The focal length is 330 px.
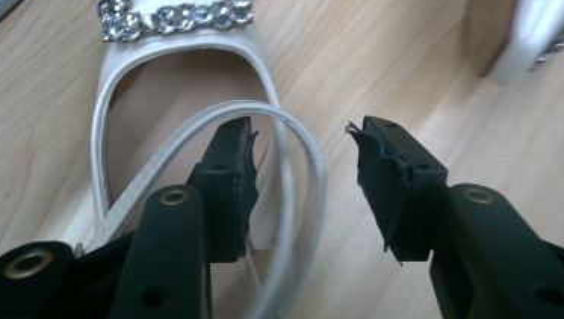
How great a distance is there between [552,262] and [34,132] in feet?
0.620

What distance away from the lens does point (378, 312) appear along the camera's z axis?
5.97 inches

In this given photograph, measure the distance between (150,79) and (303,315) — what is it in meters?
0.132

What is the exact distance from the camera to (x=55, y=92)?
0.506 ft

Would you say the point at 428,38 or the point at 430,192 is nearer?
the point at 430,192

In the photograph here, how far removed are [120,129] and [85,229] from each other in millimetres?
47

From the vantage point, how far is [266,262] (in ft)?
0.512

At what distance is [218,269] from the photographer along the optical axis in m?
0.148

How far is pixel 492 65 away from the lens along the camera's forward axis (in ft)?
0.412

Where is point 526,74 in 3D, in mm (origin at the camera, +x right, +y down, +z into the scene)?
(135, -47, 176)

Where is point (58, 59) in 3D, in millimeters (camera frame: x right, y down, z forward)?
(-107, -48, 157)

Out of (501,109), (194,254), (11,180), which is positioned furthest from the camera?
(501,109)

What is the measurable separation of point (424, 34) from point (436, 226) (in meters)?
0.133

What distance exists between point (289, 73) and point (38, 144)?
12.2cm

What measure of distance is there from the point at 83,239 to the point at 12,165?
0.047 meters

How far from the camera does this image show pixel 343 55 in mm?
169

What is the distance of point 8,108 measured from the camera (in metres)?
0.152

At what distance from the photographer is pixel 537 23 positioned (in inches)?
4.61

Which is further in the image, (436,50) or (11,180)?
(436,50)

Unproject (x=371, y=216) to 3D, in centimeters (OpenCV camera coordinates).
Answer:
(4.3, 2.8, 15.8)

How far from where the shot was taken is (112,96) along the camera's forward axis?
0.154 meters

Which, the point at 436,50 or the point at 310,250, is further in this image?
the point at 436,50

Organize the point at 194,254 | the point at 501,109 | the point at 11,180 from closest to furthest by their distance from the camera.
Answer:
the point at 194,254
the point at 11,180
the point at 501,109
